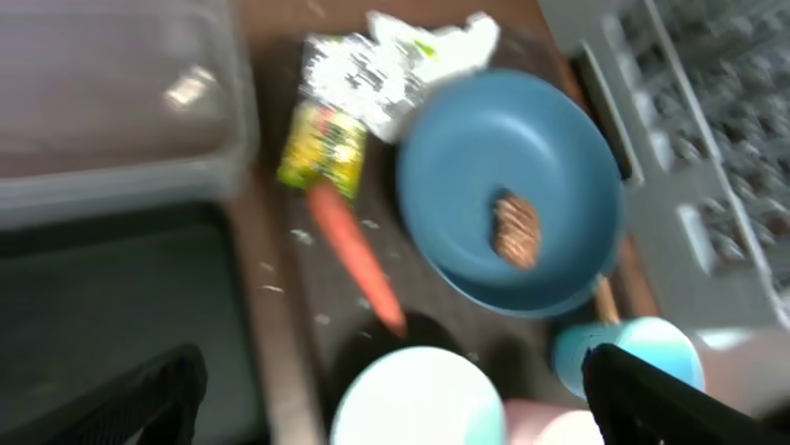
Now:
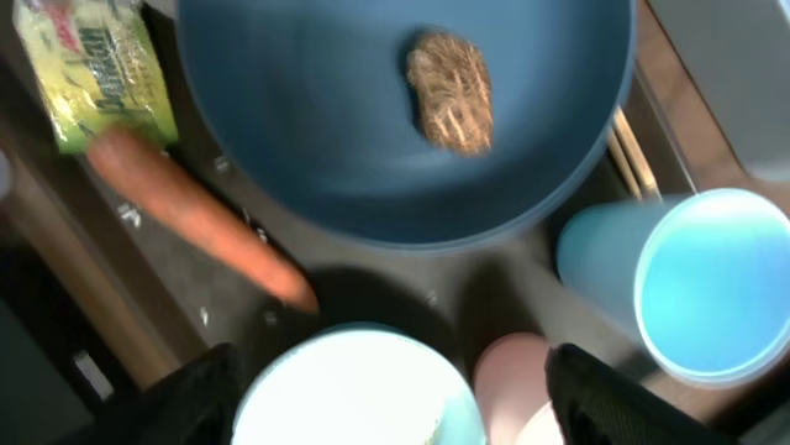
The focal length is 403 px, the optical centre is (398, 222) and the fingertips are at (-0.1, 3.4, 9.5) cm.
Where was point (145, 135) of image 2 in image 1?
[340, 191]
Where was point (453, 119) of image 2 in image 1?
[518, 243]
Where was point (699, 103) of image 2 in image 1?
[646, 289]
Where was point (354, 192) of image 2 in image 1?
[447, 266]
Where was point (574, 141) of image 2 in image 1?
[580, 280]
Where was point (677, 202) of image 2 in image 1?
[630, 321]
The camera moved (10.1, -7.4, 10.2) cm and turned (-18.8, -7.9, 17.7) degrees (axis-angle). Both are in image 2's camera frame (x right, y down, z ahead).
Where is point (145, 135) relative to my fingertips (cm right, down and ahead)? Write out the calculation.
Same point in image 1: (340, 191)
Lens distortion: small
With the camera's turn undone = (340, 191) rotated by (18.8, 7.9, -17.7) degrees = (365, 65)
Parallax in x = 365 - 145 = 220 px
Pixels from centre = 365 - 398 = -33 px
Depth = (focal length × move right - pixels from centre × move ahead) / parallax = (403 × 10.1 - (-33) × 10.2) / 220 = (4070.3 - (-336.6)) / 220 = 4406.9 / 220 = 20.0 cm
Right of the camera ≈ -12.7 cm
Down from the camera ≈ -4.4 cm
From the fingertips = (right, down, depth) - fingertips = (-12.7, -4.4, 20.0) - (-0.1, 3.4, 9.5) = (-12.6, -7.8, 10.5) cm
If I closed now, would that point be between the fingertips? no
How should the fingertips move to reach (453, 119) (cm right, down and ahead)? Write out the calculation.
Same point in image 1: (518, 243)
Lens distortion: small
With the camera's turn undone = (518, 243) rotated by (18.8, 7.9, -17.7) degrees = (569, 55)
Parallax in x = 569 - 453 = 116 px
Pixels from centre = 569 - 398 = 171 px
Depth = (focal length × move right - pixels from centre × move ahead) / parallax = (403 × 10.1 - 171 × 10.2) / 116 = (4070.3 - 1744.2) / 116 = 2326.1 / 116 = 20.1 cm
Right of the camera = (x - centre x) × depth / focal length = (453 - 398) × 20.1 / 403 = 2.7 cm
Down from the camera = (y - centre y) × depth / focal length = (119 - 222) × 20.1 / 403 = -5.1 cm
From the fingertips = (right, down, depth) - fingertips = (2.7, -5.1, 20.1) - (-0.1, 3.4, 9.5) = (2.8, -8.5, 10.6) cm
If I closed now, would that point be between the fingertips? no
